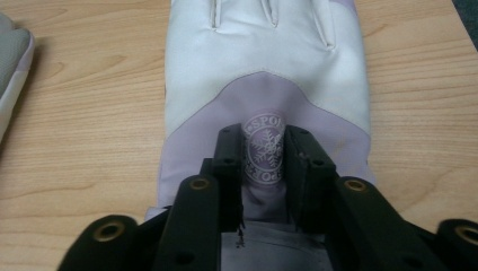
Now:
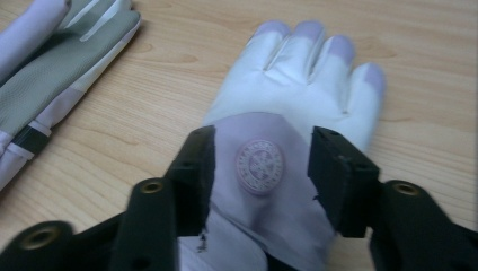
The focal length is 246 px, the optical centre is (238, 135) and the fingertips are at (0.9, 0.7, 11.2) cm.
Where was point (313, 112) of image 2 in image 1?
[298, 55]
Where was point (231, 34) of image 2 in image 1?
[153, 14]
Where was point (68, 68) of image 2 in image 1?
out of view
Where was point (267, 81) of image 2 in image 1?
[225, 39]
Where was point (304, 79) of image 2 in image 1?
[268, 21]
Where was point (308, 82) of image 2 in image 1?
[274, 24]
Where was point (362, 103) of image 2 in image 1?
[340, 26]
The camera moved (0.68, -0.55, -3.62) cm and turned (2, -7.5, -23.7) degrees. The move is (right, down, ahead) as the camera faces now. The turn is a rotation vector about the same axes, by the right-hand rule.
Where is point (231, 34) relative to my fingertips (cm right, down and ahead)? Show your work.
Same point in image 1: (153, 14)
Lens distortion: small
Without the rotation = (153, 14) rotated by (-2, 7.5, 23.7) degrees = (239, 10)
Parallax in y = 10 - 34 = -24 px
Pixels from centre = 10 - 135 = -125 px
Depth = (focal length * move down - pixels from centre * move ahead) / parallax = (246 * (-0.55) - (-125) * (-3.62)) / (-24) = (-135.3 - 452.5) / (-24) = -587.8 / (-24) = 24.5 cm
Right of the camera = (x - centre x) * depth / focal length = (231 - 238) * 24.5 / 246 = -0.7 cm
Down from the camera = (y - centre y) * depth / focal length = (34 - 135) * 24.5 / 246 = -10.1 cm
From the fingertips = (right, down, depth) - fingertips = (-0.7, -10.1, 24.5) - (0.9, 0.7, 11.2) = (-1.6, -10.8, 13.3) cm
If I closed now, would that point be between the fingertips? no
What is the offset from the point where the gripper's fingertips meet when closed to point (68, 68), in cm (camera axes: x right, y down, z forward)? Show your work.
Same point in image 1: out of view, so can't triangulate
Estimated depth ≈ 20.2 cm
Right of the camera ≈ -14.2 cm
Down from the camera ≈ -5.6 cm
From the fingertips = (right, down, depth) - fingertips = (-14.2, -5.6, 20.2) - (0.9, 0.7, 11.2) = (-15.1, -6.3, 9.0) cm
If I closed now, would that point be between the fingertips? no
